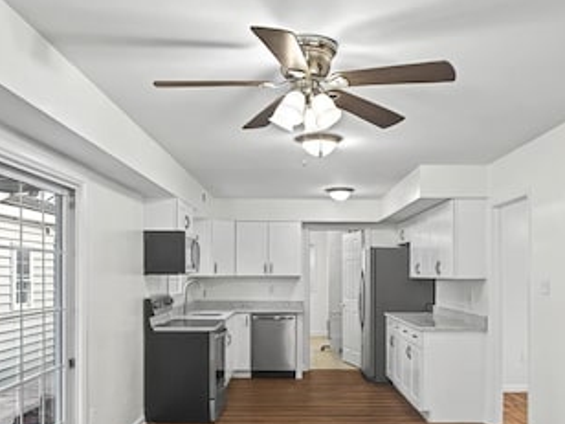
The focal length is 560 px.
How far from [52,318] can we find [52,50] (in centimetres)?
164

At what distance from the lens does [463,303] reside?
595 centimetres

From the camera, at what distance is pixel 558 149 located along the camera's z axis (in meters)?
3.95

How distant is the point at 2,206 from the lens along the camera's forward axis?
2915mm

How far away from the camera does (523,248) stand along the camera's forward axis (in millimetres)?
6548

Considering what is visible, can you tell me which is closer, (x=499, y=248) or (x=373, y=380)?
(x=499, y=248)

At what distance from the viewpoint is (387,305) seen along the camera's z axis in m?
7.21

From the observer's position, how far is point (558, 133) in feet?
13.0

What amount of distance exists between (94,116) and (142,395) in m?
2.94

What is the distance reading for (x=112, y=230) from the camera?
436 centimetres

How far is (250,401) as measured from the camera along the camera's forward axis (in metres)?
6.02

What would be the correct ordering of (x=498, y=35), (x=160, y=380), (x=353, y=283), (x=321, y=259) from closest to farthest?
(x=498, y=35), (x=160, y=380), (x=353, y=283), (x=321, y=259)

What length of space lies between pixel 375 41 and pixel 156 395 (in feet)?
12.6

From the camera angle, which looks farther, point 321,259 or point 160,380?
point 321,259

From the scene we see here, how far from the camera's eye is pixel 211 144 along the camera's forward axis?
4601mm

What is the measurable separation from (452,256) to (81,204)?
3.37 meters

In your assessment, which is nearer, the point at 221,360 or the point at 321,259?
the point at 221,360

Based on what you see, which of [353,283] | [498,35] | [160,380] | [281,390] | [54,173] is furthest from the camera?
[353,283]

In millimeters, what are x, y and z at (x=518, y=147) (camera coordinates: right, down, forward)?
(1930, -504, 4648)

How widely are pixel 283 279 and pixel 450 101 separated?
5057 millimetres

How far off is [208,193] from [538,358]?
460 cm

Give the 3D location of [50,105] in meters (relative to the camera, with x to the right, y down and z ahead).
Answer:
(-1.04, -0.46, 2.60)

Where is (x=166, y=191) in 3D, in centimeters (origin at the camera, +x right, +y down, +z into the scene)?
(-101, -15, 491)
